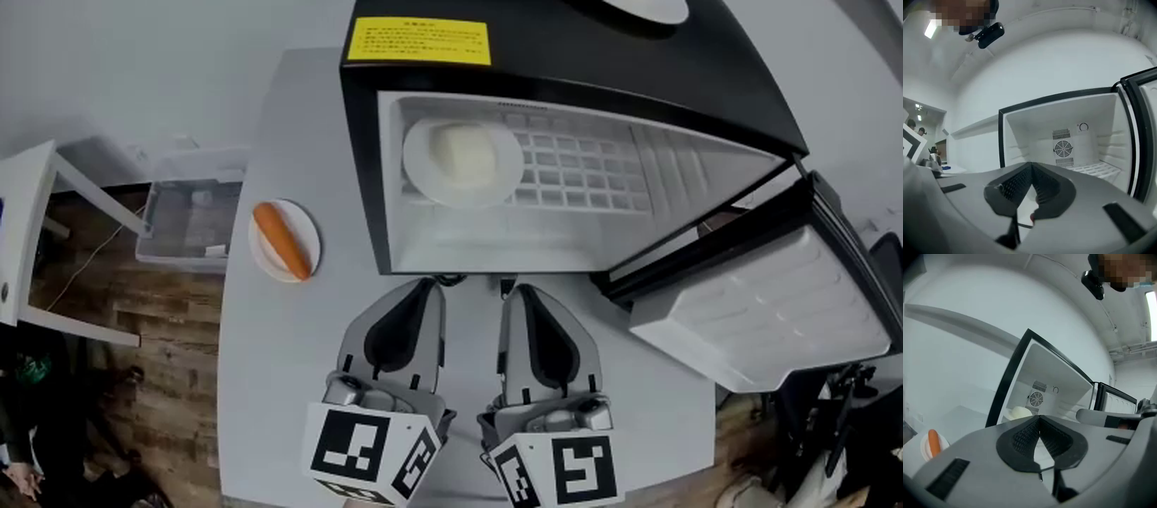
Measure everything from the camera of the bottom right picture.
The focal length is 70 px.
1. Okay, the surface at <1044, 423> versus the surface at <1097, 322>: which one's closer to the camera?
the surface at <1044, 423>
2. Tell me how far into the scene the surface at <1005, 320> sits, measured from the camera.
approx. 54cm
3. What's the range from the camera to the surface at <986, 357>?
approx. 63cm
4. Now find how far the surface at <1097, 322> is from the surface at <981, 356>.
approx. 243cm
5. Camera-to-surface at <996, 347> range?
approx. 66cm
6. how far away is the surface at <981, 356> from the camera in this shot
approx. 61cm
